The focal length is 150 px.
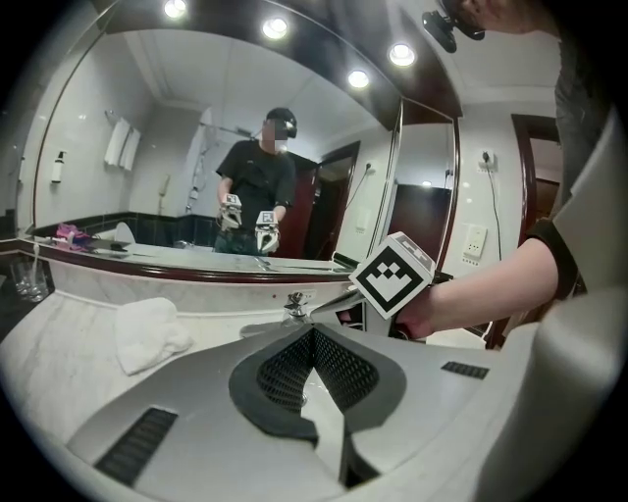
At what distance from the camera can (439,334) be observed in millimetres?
435

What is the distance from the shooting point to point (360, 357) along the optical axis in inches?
2.46

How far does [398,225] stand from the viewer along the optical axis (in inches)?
71.94

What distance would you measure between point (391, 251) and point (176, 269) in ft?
1.426

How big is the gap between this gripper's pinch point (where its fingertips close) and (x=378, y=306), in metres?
0.072

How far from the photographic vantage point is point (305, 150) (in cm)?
174.0

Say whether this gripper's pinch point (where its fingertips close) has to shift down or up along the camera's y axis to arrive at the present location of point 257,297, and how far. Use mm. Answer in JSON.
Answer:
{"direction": "down", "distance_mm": 89}

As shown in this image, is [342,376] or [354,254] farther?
[354,254]

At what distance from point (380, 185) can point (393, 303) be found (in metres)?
1.073

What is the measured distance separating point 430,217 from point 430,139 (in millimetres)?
1090

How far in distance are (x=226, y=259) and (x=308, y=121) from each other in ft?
5.470

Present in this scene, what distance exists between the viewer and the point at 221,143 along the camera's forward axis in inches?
61.53

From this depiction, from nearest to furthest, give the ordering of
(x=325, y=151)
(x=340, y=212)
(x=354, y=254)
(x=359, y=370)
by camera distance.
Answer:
(x=359, y=370), (x=354, y=254), (x=340, y=212), (x=325, y=151)

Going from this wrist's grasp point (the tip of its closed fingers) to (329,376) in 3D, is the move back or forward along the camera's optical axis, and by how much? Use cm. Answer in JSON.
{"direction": "back", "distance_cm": 2.9}

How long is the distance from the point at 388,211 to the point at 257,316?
0.968 metres

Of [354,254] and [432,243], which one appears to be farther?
[432,243]

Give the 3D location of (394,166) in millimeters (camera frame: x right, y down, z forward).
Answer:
(578, -575, 857)

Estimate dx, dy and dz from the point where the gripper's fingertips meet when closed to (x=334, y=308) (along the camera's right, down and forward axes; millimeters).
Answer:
(25, 32, 93)

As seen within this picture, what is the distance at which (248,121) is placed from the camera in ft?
4.502

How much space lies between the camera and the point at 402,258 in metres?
0.135

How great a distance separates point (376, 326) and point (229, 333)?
34.1 cm

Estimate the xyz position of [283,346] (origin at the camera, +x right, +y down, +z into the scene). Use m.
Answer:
(-0.016, 0.056, 0.075)

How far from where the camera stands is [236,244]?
95.5 centimetres

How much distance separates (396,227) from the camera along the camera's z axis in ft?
6.077

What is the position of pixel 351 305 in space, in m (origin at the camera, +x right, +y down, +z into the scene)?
(0.051, 0.070, 0.175)

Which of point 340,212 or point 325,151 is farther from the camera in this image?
point 325,151

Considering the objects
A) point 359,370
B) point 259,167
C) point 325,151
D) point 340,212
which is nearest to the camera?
point 359,370
